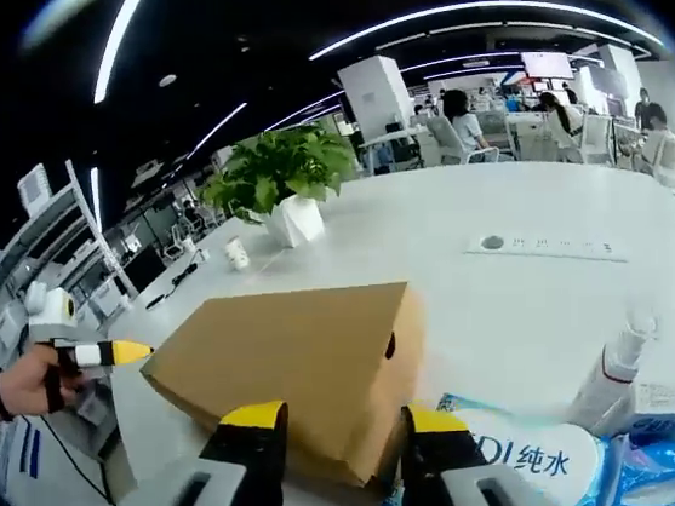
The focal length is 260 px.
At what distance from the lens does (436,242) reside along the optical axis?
0.422 m

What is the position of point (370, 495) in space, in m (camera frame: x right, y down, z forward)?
(0.025, 0.186, 0.129)

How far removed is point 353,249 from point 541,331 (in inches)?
14.83

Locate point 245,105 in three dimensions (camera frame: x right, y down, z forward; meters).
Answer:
(-1.970, -3.256, 4.616)

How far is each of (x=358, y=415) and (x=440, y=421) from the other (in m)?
0.045

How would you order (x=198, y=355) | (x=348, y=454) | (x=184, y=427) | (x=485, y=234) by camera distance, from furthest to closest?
(x=485, y=234) > (x=184, y=427) > (x=198, y=355) > (x=348, y=454)

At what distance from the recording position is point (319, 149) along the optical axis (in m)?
0.541

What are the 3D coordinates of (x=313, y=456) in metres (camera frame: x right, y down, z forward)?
(-0.013, 0.099, 0.095)

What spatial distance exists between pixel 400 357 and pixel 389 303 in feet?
0.136

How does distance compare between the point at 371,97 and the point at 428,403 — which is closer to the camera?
the point at 428,403

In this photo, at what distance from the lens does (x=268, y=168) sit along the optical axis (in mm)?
543

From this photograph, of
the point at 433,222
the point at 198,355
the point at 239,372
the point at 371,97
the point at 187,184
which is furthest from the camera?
the point at 187,184

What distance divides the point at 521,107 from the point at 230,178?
583.6 centimetres

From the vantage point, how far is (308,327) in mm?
187

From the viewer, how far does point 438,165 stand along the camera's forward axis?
289.7 centimetres

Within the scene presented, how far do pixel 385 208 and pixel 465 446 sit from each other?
632 millimetres

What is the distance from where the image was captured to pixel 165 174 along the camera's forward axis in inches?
200.47

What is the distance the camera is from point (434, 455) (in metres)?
0.057

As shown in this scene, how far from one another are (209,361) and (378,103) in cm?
580.7

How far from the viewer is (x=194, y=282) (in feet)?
2.574

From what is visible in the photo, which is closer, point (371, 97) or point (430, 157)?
point (430, 157)

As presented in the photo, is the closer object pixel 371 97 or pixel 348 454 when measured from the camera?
pixel 348 454

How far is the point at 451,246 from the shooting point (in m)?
0.395
